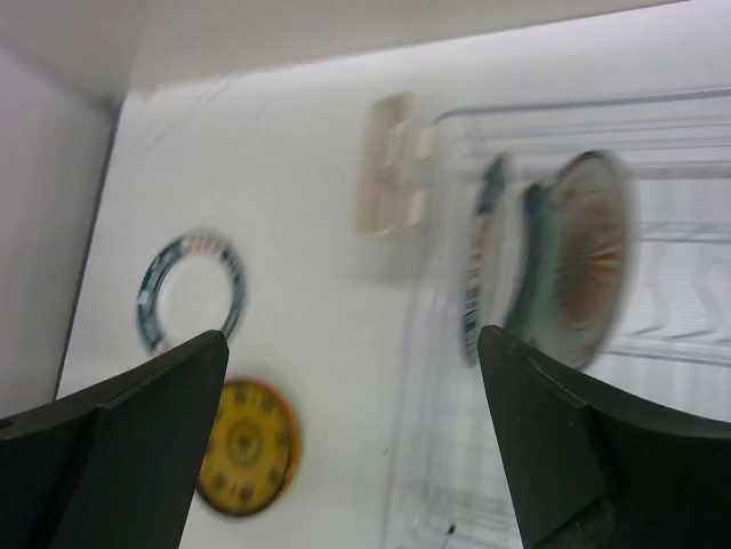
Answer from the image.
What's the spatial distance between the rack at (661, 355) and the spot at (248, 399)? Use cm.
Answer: about 42.3 cm
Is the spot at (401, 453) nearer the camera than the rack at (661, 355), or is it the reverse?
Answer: the rack at (661, 355)
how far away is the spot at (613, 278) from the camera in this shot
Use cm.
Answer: about 29.7 cm
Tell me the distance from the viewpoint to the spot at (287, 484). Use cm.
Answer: about 47.9 cm
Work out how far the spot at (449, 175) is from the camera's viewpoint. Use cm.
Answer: about 50.4 cm
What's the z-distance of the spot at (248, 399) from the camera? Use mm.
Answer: about 519 mm
